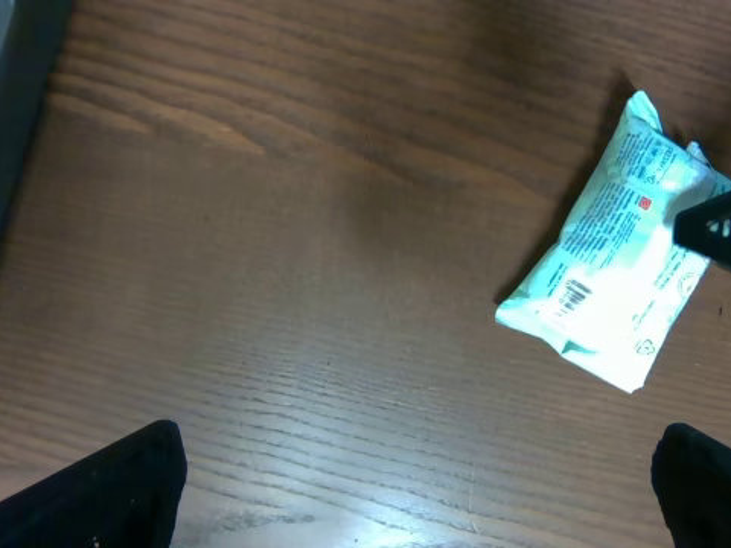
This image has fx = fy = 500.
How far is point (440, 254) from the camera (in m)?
0.26
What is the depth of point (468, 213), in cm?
26.4
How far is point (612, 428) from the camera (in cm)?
26.7
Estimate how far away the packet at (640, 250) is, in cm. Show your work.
Actual span ≈ 6.9 cm
Endpoints: (573, 208), (694, 285)
Span in pixels = √((694 - 573)² + (285 - 208)²) = 143 px
Depth = focal length · actual span / span in pixels = 500 · 6.9 / 143 = 24.1 cm
